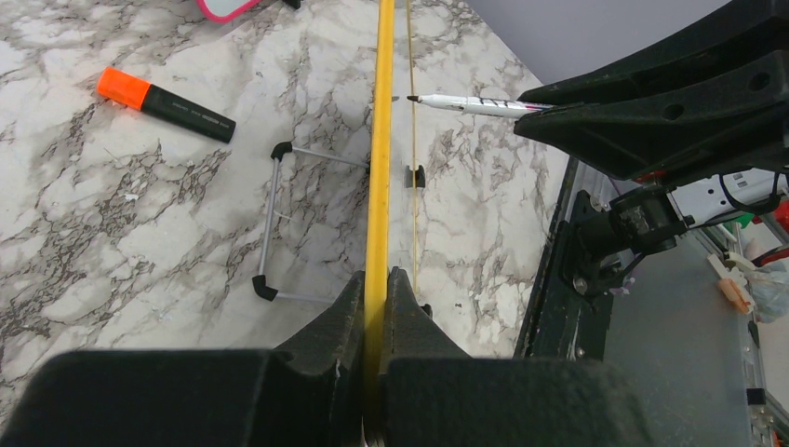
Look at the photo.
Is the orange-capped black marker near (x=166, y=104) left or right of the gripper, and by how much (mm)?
186 millimetres to the left.
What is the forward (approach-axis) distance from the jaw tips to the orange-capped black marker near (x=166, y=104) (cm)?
Approximately 21.4 centimetres.
